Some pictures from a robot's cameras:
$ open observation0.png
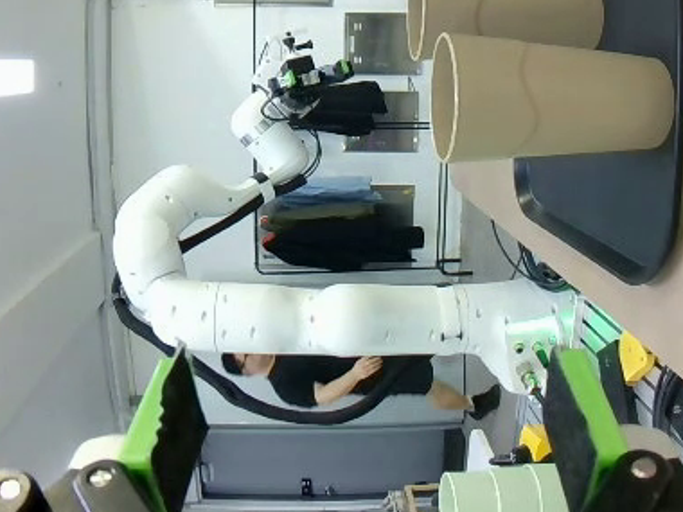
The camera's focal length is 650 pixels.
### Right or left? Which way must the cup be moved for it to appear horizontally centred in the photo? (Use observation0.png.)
left

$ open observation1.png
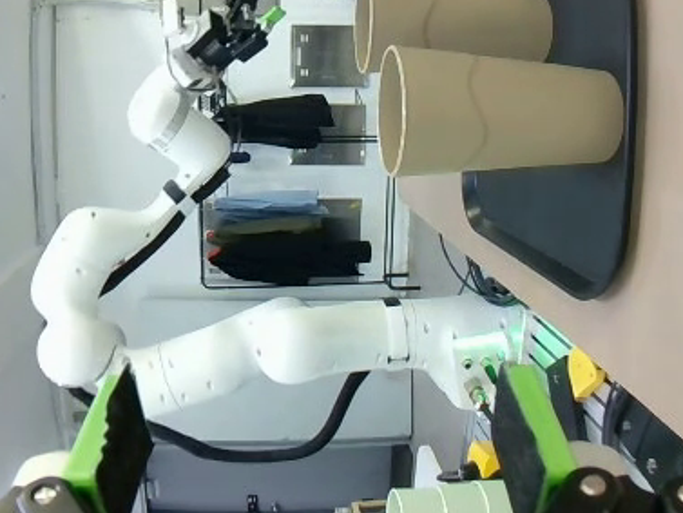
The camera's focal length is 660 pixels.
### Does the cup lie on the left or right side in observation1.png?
right

